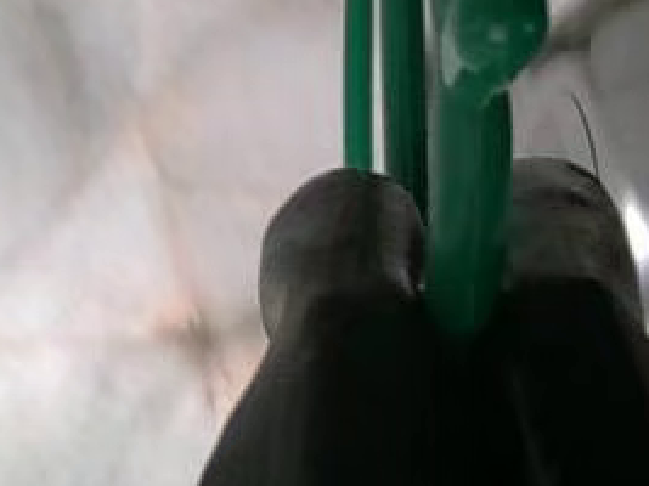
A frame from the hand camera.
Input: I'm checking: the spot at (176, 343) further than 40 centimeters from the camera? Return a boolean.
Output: True
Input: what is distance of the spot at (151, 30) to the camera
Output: About 56.6 centimeters
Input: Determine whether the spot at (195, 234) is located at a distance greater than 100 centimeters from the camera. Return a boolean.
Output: False
